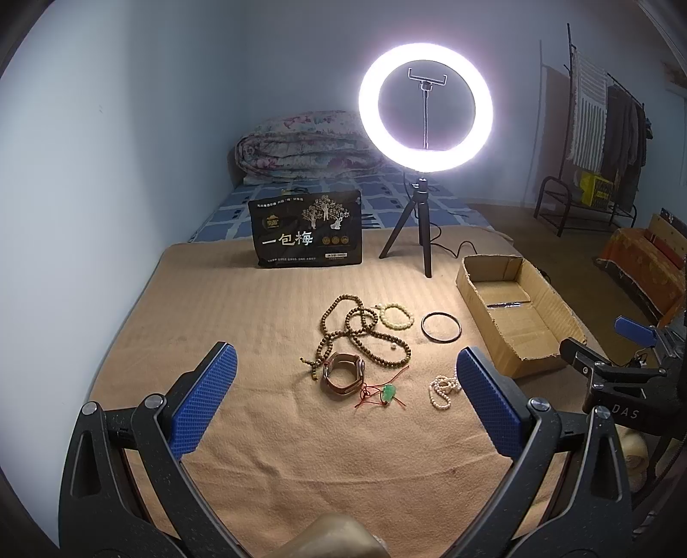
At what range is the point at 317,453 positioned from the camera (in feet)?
0.850

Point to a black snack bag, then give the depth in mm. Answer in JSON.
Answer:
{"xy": [307, 234], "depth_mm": 565}

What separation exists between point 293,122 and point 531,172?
1.970 meters

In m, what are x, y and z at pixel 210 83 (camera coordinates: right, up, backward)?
(-0.531, 0.743, -0.757)

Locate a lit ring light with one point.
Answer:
[425, 101]

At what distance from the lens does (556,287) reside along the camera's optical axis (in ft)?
3.329

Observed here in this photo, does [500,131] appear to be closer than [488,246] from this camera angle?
No

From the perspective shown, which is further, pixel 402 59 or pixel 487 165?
pixel 487 165

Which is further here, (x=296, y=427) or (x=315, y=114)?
(x=315, y=114)

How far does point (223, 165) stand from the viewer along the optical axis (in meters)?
1.030

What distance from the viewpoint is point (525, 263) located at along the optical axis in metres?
0.476

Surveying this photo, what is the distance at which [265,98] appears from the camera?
1290 millimetres

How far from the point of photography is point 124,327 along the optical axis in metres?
0.397

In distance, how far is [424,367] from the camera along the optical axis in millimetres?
359

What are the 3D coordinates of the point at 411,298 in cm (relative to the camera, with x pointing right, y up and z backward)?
(12.8, -5.3, -49.1)

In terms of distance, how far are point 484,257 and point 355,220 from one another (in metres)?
0.286

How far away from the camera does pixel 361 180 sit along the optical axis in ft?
3.933

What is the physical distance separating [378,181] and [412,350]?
96.7 centimetres

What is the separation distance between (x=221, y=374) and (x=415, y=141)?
0.504 m
